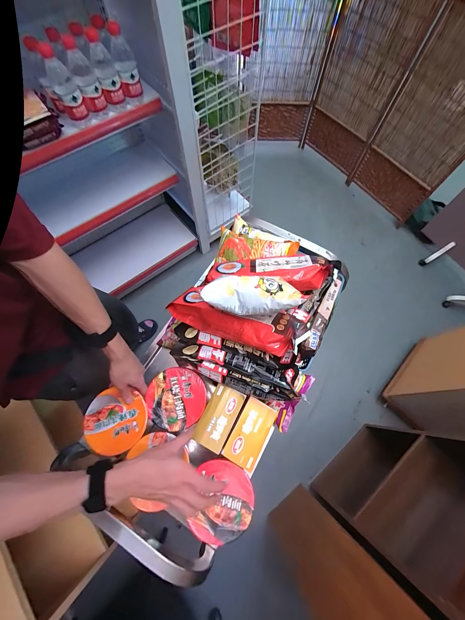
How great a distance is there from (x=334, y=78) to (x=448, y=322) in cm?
154.0

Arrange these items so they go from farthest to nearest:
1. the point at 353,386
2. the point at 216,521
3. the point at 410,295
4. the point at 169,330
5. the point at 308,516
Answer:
the point at 410,295
the point at 353,386
the point at 308,516
the point at 169,330
the point at 216,521

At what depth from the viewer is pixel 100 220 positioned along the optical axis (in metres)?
1.15

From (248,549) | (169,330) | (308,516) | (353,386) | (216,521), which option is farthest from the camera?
(353,386)

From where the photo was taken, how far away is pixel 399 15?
3.491 feet

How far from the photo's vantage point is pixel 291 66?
1.47 metres

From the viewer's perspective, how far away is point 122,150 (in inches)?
45.01

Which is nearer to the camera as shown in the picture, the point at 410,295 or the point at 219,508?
the point at 219,508

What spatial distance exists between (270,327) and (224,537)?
0.39 metres

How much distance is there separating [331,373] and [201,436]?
1.03m

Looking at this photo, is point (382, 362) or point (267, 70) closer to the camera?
point (382, 362)

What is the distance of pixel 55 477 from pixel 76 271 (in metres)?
0.29

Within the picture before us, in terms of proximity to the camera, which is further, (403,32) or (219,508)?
(403,32)

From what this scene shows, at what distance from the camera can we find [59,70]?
642mm

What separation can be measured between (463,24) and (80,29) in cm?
135.2

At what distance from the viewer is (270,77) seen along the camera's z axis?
1.55 metres

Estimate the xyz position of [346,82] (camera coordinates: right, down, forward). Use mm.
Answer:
(650, -1302, 1382)

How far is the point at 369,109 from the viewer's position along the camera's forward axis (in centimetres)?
135.8

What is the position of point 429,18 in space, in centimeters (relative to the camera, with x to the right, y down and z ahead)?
(81.1, -119.9, 99.6)

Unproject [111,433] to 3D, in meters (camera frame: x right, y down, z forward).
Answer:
(-0.252, 0.257, 0.502)

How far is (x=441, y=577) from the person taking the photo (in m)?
0.61

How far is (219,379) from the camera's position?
491 mm

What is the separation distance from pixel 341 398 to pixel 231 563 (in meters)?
0.84
